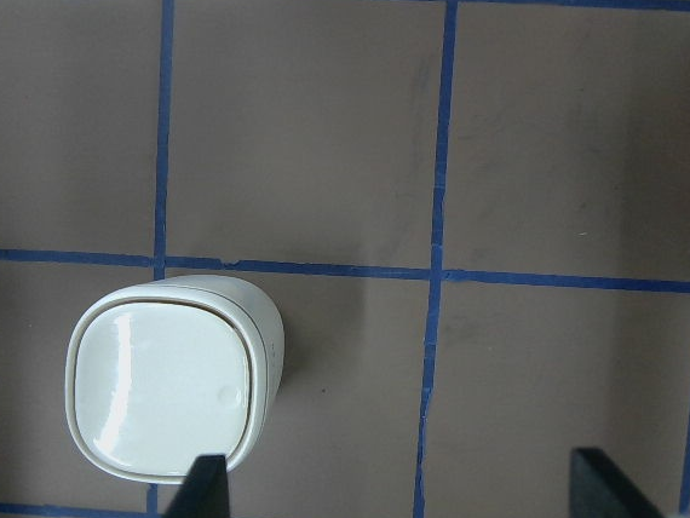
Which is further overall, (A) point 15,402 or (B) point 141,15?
(A) point 15,402

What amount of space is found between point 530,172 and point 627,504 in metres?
0.397

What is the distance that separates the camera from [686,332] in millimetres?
482

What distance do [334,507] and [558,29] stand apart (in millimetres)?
464

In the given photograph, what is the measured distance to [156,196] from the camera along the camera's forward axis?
495mm

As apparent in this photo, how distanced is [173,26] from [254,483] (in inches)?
16.19

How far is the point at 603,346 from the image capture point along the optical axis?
0.487m

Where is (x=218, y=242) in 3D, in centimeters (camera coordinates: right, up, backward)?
(-11.2, 1.4, -49.7)

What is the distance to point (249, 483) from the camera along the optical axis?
513mm

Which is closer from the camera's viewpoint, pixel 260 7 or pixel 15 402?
pixel 260 7

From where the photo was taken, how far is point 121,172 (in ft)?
1.624

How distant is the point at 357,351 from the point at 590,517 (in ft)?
1.214

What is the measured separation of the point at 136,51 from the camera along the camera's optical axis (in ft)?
1.593

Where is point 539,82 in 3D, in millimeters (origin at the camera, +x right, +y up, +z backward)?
(165, 150, -472)

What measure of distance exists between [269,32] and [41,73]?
0.663 feet

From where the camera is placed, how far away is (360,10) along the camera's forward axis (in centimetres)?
47.4

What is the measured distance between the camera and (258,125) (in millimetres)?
486

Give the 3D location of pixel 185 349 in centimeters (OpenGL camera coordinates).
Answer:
(-10.3, -5.8, -36.4)

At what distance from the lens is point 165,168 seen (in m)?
0.493

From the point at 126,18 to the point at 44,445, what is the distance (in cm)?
39.1
